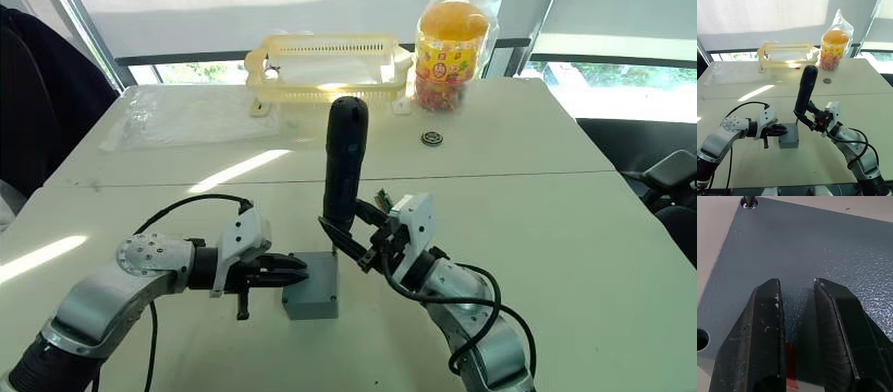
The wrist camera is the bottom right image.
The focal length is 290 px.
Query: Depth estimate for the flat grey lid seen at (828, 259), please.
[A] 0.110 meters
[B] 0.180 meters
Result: [A]
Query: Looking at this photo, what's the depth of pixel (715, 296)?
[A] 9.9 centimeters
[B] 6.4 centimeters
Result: [A]
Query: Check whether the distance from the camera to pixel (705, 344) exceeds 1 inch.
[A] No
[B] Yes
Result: [B]
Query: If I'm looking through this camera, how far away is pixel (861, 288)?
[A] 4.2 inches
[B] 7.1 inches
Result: [A]
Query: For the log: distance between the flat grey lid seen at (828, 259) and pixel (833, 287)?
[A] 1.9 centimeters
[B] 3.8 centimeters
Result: [A]
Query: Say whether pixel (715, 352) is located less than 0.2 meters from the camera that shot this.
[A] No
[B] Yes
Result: [B]
